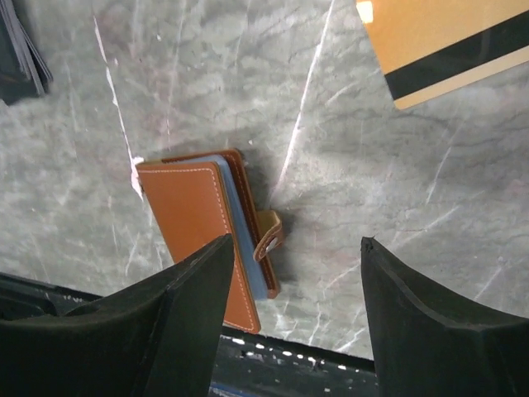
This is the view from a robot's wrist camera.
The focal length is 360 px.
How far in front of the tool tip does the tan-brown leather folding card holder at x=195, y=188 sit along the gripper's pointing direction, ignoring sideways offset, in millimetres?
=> 48
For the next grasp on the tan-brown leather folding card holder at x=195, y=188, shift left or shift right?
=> left
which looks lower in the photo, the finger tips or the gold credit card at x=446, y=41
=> the finger tips
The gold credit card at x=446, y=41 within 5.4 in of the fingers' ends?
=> yes
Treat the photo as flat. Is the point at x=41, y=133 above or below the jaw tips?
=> above
